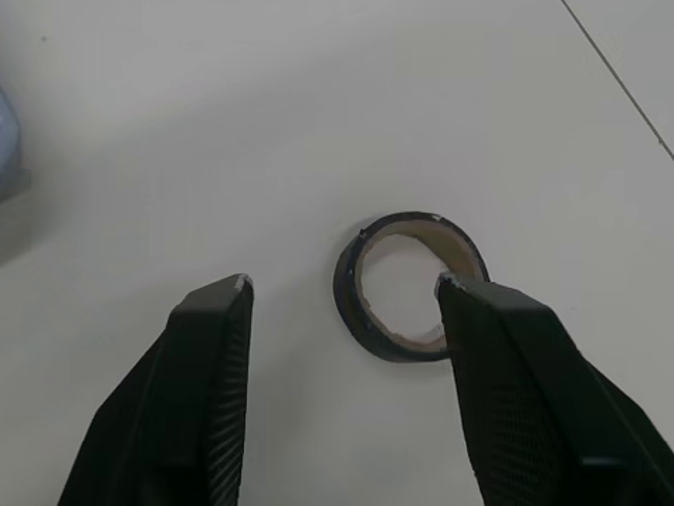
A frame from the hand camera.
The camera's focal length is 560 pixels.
Query: How far back from the lens is point (x=97, y=152)?
Result: 145mm
Query: Is it the case that point (x=670, y=167) lies farther from the camera than the tape roll @ (x=410, y=224)?
Result: yep
Query: Depth of point (x=283, y=50) from the viewer?
Result: 174mm
Query: What is the depth value of point (x=77, y=237)?
Result: 137mm
Query: How far away from the viewer does point (x=337, y=330) sit?
Result: 151mm
Query: Estimate the camera's range to point (x=178, y=159).
Result: 153mm
Query: What's the depth to point (x=20, y=279)?
Result: 129mm
